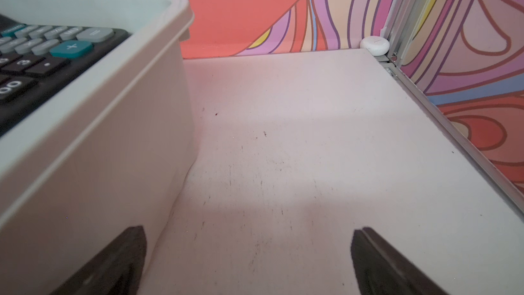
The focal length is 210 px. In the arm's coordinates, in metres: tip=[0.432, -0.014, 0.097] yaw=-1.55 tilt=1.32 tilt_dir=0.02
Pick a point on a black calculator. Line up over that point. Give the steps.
Black calculator: pixel (19, 61)
Where the gripper would land: (255, 293)
Gap right in the picture: about -0.140 m
Gap up in the picture: about 0.079 m
Picture right, in the arm's axes = (cos(yaw), sin(yaw)) = (cos(-1.55), sin(-1.55)) = (0.021, -1.000)
Picture up, in the arm's axes = (-sin(yaw), cos(yaw)) = (1.000, 0.021)
Move = gap right * picture right + gap up * picture up = -0.140 * (0.021, -1.000) + 0.079 * (1.000, 0.021) = (0.076, 0.142) m
Goal = tip + move = (0.432, -0.014) + (0.076, 0.142) = (0.508, 0.128) m
Length of the move = sqrt(0.076^2 + 0.142^2) = 0.161 m
Already lined up (within 0.02 m)? 0.161 >= 0.02, so no
